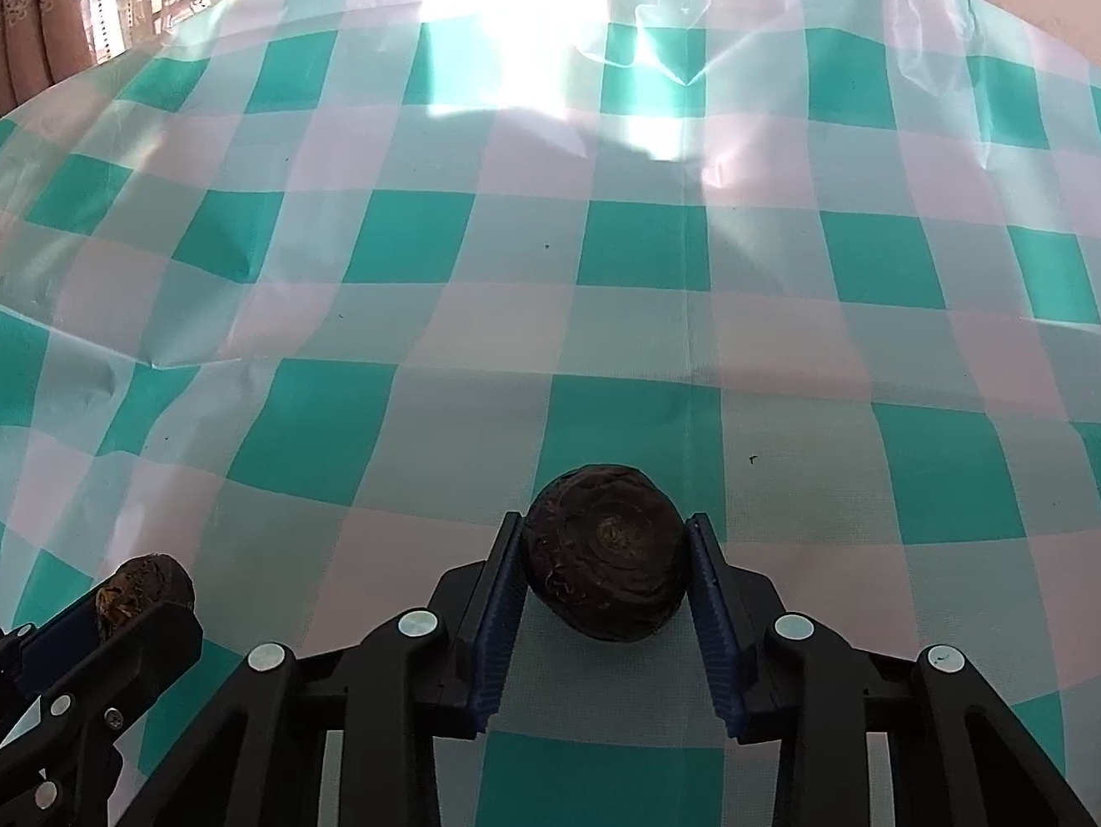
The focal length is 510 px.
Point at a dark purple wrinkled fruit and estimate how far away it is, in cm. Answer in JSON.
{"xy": [605, 547], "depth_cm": 10.6}
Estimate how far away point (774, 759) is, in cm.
9.6
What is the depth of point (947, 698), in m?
0.055
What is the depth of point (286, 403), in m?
0.170
